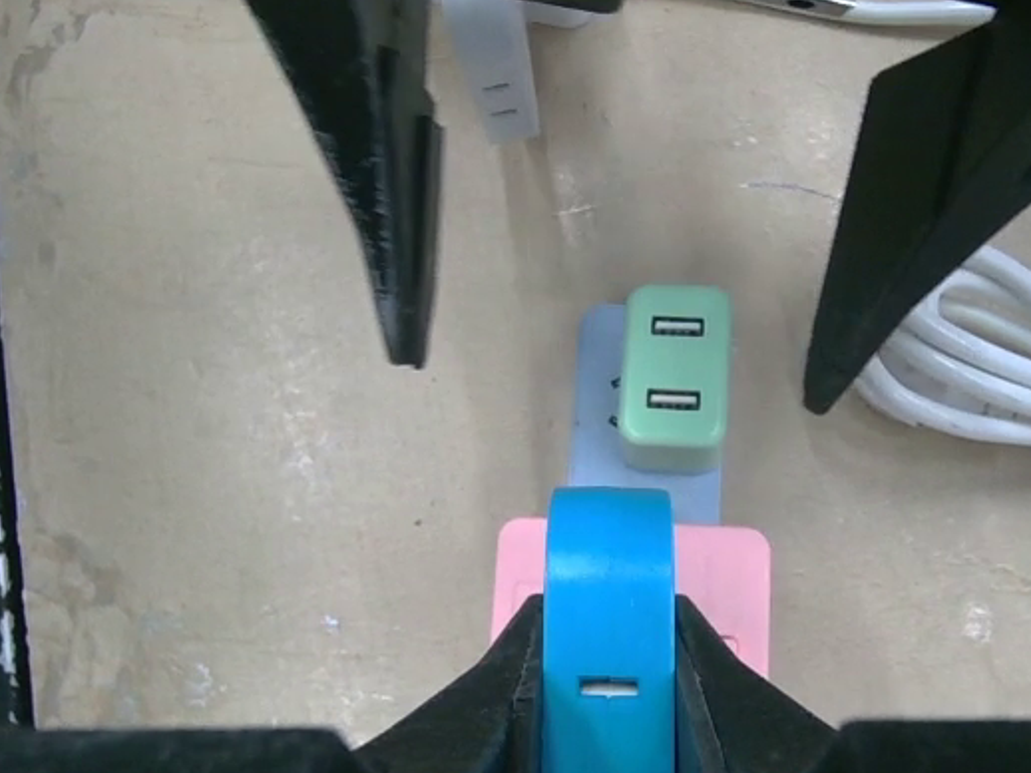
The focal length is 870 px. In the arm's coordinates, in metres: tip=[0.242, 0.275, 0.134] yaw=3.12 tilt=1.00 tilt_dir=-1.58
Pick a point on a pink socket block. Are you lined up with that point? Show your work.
Pink socket block: at (721, 550)
Going straight down, the gripper lands at: (612, 601)
Offset right in the picture ≈ 0.022 m
Offset up in the picture ≈ 0.011 m
Picture right, in the arm's axes = (cos(yaw), sin(yaw)) = (cos(3.12), sin(3.12)) = (-1.000, 0.022)
Picture up, in the arm's axes = (-sin(yaw), cos(yaw)) = (-0.022, -1.000)
Move = offset right × picture right + offset up × picture up = 0.022 × (-1.000, 0.022) + 0.011 × (-0.022, -1.000) = (-0.022, -0.011) m
New position = tip + move = (0.242, 0.275) + (-0.022, -0.011) = (0.220, 0.264) m
Distance to move = √((-0.022)² + (-0.011)²) = 0.025 m
Lined up (within 0.02 m)? 0.025 ≥ 0.02, so no
